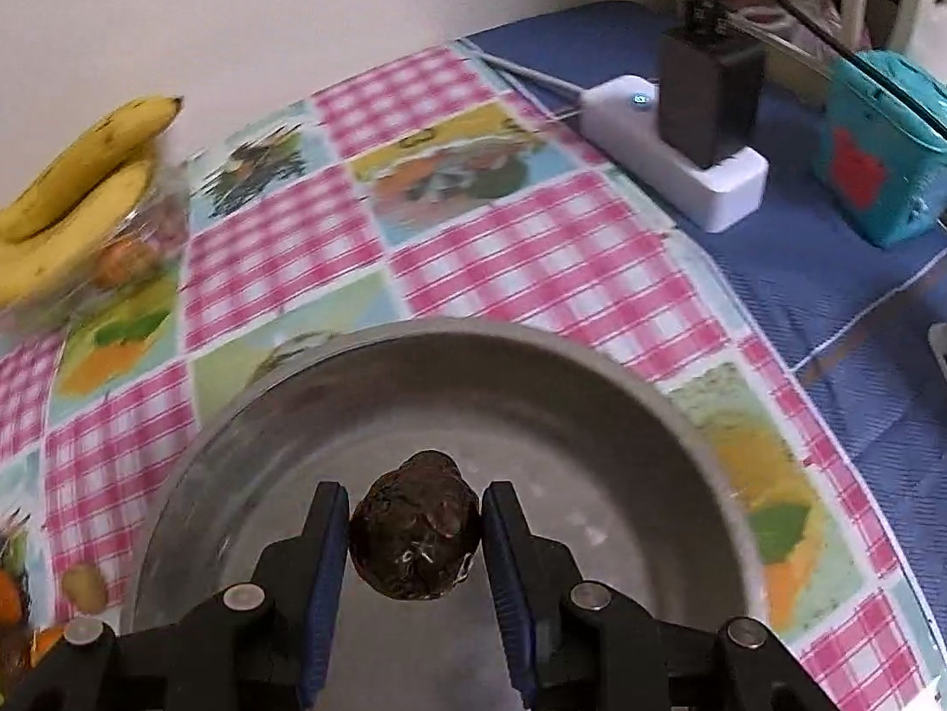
Give your best guess for how wide the dark wrinkled fruit at column 413, row 538 is.
A) 3.2 cm
B) 2.2 cm
A

how far away is the steel bowl at column 324, row 407 from the camera in this shot
A) 22.3 cm
B) 34.7 cm
A

Which object has the greater depth, the charger at column 689, row 139 or the dark wrinkled fruit at column 413, row 538?
A) the dark wrinkled fruit
B) the charger
B

Measure the steel bowl at column 324, row 407 to the dark wrinkled fruit at column 413, row 538, straight line.
A) 12.4 cm
B) 6.5 cm
C) 3.4 cm
D) 1.8 cm
A

